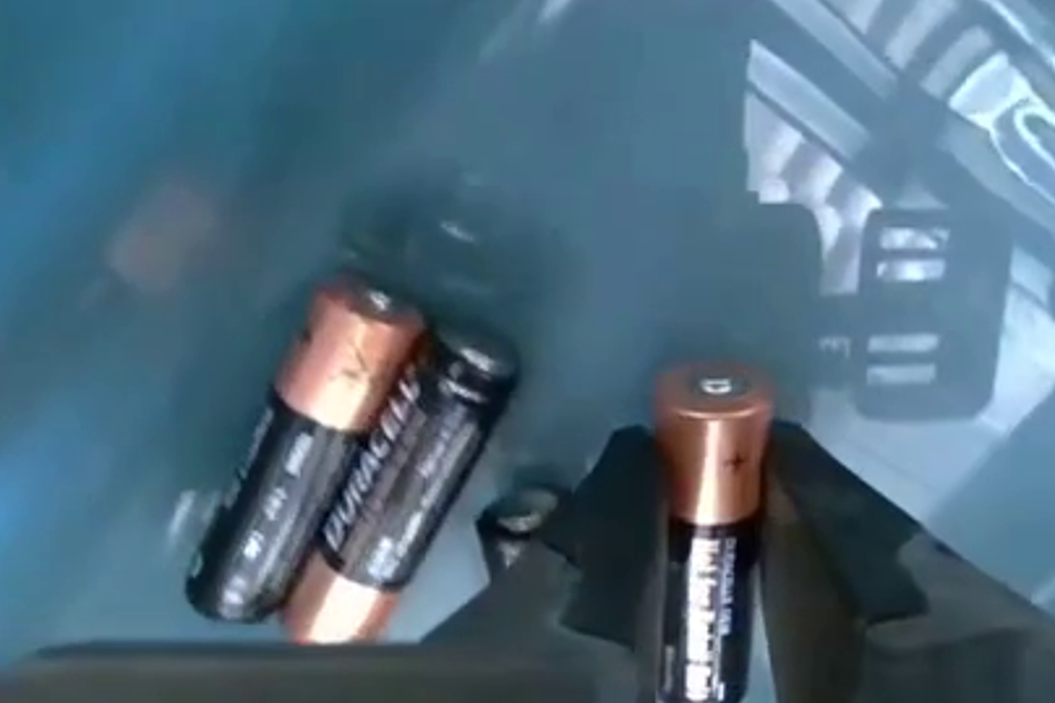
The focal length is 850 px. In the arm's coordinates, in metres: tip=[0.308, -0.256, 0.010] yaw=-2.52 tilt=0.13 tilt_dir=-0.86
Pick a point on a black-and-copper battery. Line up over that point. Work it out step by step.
Black-and-copper battery: at (351, 351)
Where the gripper would land: (686, 475)
Error right in the image ≈ -0.040 m
Error up in the image ≈ 0.018 m
Image right, in the arm's axes = (cos(yaw), sin(yaw)) = (cos(-2.52), sin(-2.52)) = (-0.813, -0.582)
Image up, in the arm's axes = (-sin(yaw), cos(yaw)) = (0.582, -0.813)
Move = error right × image right + error up × image up = -0.040 × (-0.813, -0.582) + 0.018 × (0.582, -0.813) = (0.043, 0.009) m
Target = tip + move = (0.308, -0.256) + (0.043, 0.009) = (0.351, -0.247) m
Distance to move = √(0.043² + 0.009²) = 0.044 m
Lined up before moving (within 0.02 m)? 0.044 ≥ 0.02, so no
